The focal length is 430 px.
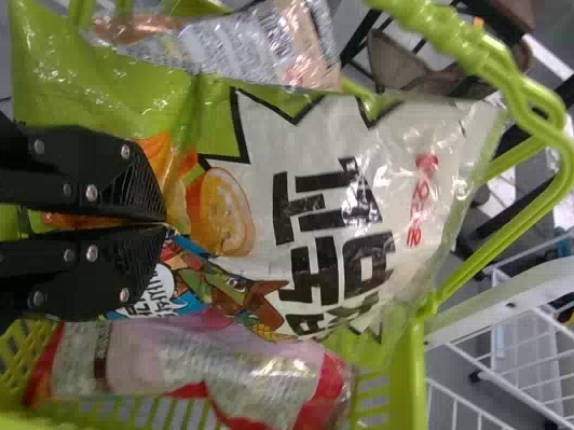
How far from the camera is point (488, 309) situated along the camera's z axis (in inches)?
9.91

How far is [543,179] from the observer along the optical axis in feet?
9.053

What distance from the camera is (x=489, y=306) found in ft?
0.822

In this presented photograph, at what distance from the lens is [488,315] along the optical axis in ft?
0.834

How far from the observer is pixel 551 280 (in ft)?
0.723

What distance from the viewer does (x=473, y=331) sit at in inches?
10.56
